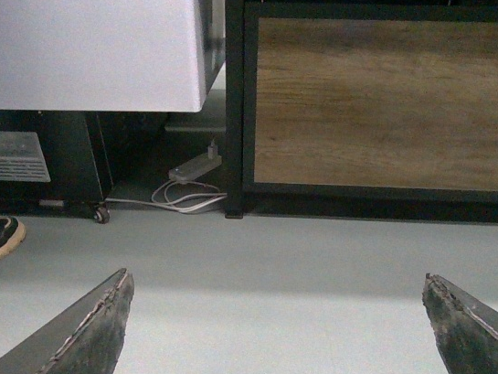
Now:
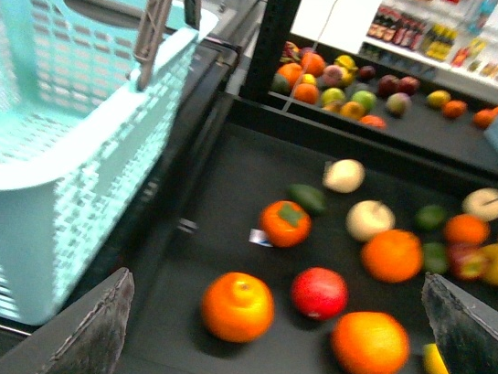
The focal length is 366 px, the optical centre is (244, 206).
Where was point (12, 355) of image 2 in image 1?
on the gripper
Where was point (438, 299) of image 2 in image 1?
on the gripper
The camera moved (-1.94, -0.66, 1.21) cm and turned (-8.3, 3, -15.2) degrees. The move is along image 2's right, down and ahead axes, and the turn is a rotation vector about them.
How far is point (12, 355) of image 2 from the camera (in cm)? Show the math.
In image 1: it moves with the camera, so can't triangulate
Depth ~ 6.7 cm
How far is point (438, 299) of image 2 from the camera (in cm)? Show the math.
In image 1: it moves with the camera, so can't triangulate
Depth ~ 9.5 cm
